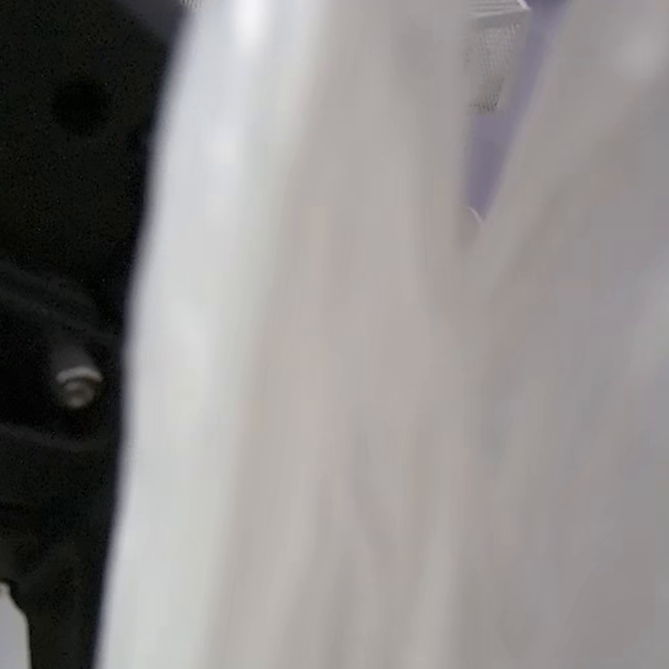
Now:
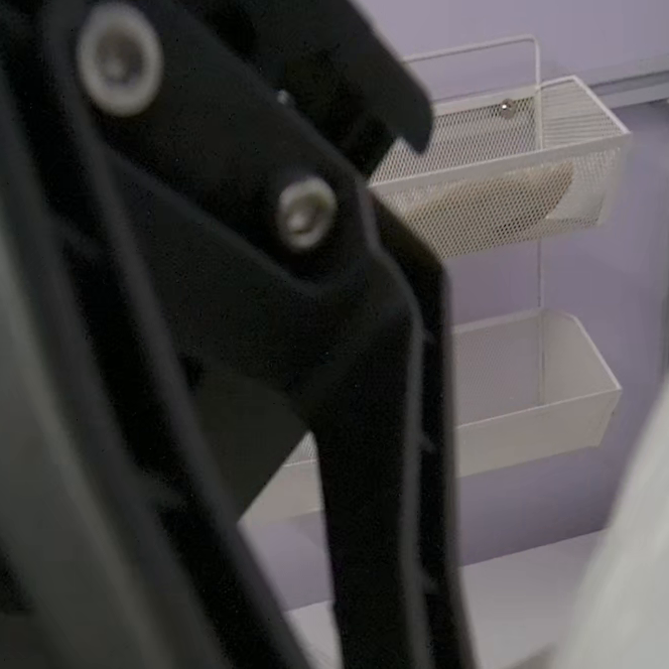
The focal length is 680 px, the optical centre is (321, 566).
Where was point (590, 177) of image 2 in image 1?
[488, 56]
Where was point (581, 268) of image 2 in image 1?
[483, 159]
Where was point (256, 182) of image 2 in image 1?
moved
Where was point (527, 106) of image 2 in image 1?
out of view
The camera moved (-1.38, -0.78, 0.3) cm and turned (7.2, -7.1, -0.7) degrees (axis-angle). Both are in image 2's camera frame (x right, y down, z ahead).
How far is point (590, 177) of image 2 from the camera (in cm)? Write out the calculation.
In image 1: (488, 56)
Lens distortion: small, but non-square pixels can throw off triangulation
Depth ≈ 49.0 cm
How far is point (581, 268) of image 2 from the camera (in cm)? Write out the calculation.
In image 1: (483, 159)
Lens distortion: small, but non-square pixels can throw off triangulation
Depth ≈ 66.1 cm
